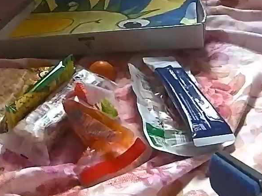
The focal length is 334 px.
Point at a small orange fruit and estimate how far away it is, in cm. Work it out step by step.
Location: (102, 69)
Opposite edges: (90, 63), (116, 73)
Apparent size = sqrt((116 - 90)^2 + (73 - 63)^2) = 28 px
Real size: about 3.9 cm
Depth = focal length * real size / apparent size = 334 * 3.9 / 28 = 46.5 cm
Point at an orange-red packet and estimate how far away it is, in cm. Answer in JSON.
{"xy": [102, 137], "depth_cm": 33.1}
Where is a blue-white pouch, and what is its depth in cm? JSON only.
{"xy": [182, 106], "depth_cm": 34.9}
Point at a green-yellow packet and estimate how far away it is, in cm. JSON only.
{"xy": [40, 95], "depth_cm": 37.9}
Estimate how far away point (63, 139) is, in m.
0.36
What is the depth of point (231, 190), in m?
0.11
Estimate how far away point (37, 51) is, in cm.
51.3
